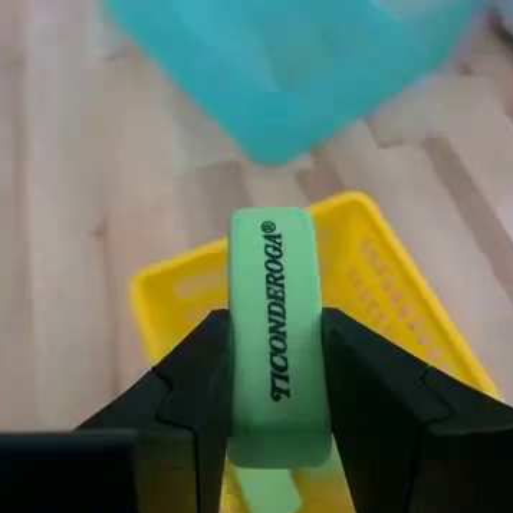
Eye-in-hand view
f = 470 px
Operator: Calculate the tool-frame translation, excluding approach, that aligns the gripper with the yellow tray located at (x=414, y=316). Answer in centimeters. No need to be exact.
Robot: right: 6 centimetres, down: 4 centimetres
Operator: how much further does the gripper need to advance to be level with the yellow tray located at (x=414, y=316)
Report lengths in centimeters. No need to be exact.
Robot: 8 centimetres
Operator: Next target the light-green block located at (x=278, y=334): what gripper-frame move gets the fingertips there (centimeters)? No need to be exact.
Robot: left: 0 centimetres, up: 1 centimetre and back: 1 centimetre
